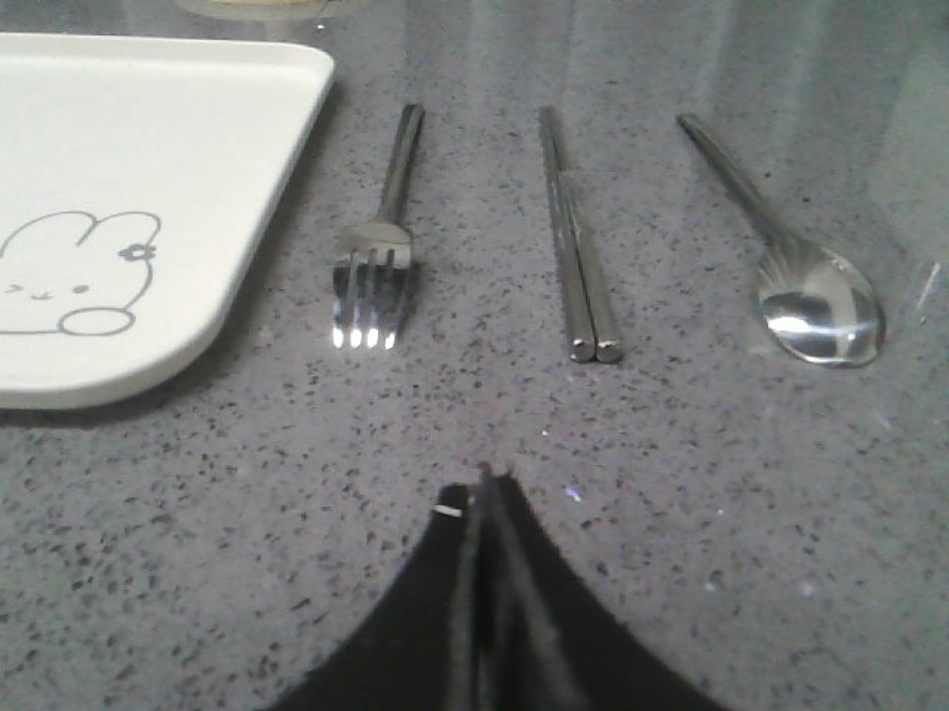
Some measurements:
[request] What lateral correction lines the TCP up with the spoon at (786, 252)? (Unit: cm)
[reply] Right: 10.6 cm.
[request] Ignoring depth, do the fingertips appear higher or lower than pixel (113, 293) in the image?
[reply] Lower.
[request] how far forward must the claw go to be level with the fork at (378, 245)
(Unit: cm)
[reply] Approx. 12.3 cm.
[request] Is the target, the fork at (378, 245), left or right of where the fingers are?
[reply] Left.
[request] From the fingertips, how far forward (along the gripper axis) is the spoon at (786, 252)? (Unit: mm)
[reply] Approx. 153 mm.
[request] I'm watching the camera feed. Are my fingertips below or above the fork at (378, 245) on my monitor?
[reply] Below.
